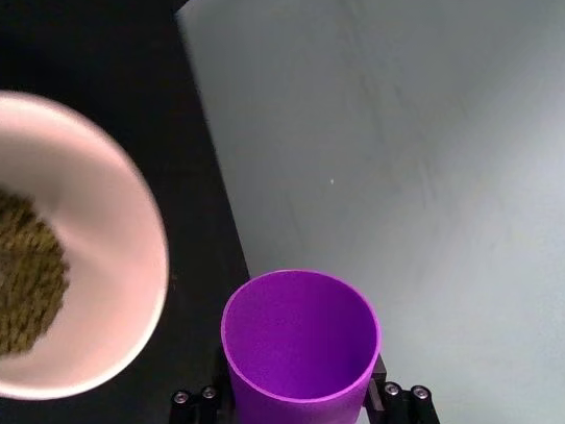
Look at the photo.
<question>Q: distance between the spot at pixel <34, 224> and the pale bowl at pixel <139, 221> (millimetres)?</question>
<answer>59 millimeters</answer>
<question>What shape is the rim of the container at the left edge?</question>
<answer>The rim looks round, though the left part is cut off by the frame.</answer>
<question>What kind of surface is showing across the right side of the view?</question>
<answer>Plain, smooth grey surface</answer>
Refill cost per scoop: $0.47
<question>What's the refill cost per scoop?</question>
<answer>The refill cost is $0.47 per scoop.</answer>
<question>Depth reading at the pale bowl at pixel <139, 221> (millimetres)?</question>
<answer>238 millimeters</answer>
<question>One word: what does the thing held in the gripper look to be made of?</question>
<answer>Plastic</answer>
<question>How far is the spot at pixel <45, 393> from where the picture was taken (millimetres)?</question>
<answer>152 millimeters</answer>
